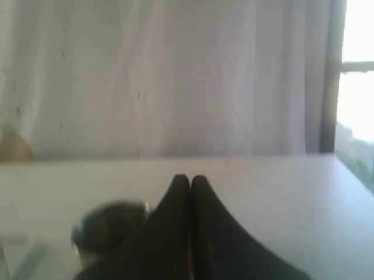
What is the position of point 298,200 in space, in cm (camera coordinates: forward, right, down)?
(51.8, 20.1, 13.2)

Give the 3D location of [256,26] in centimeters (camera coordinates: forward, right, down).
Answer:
(69.7, 17.0, -24.2)

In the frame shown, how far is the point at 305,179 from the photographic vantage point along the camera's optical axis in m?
0.589

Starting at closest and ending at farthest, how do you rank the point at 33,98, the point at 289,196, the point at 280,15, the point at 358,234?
the point at 358,234, the point at 289,196, the point at 280,15, the point at 33,98

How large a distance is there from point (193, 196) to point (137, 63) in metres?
0.708

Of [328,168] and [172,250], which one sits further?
[328,168]

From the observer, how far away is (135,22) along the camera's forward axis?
733 millimetres

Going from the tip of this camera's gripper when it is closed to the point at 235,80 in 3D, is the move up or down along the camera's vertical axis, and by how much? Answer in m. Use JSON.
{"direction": "up", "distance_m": 0.155}

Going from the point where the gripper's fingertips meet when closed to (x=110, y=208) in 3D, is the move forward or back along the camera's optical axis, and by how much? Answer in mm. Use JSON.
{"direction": "forward", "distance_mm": 261}

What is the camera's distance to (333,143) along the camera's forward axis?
2.479 ft

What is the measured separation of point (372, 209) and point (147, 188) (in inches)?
16.08

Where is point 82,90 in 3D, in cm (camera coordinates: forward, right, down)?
(81.0, -29.0, -10.4)

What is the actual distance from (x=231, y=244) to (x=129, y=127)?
777 mm

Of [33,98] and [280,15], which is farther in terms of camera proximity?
[33,98]

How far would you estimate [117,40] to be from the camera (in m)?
0.754

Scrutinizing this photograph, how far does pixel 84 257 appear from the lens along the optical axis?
31.1cm

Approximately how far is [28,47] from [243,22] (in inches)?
22.76

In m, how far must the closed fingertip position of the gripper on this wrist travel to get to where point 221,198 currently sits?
0.445

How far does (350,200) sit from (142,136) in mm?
532

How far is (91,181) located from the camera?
665 mm

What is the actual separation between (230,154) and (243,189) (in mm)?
243

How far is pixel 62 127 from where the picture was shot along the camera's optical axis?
0.857 meters

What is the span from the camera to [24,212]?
1.861 feet

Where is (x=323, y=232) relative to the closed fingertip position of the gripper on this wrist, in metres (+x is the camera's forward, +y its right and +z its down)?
(0.314, 0.203, 0.123)

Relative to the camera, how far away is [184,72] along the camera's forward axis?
755 millimetres

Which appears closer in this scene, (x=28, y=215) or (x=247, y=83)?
(x=28, y=215)

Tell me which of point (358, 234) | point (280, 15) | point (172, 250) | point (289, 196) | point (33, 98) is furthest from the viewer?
point (33, 98)
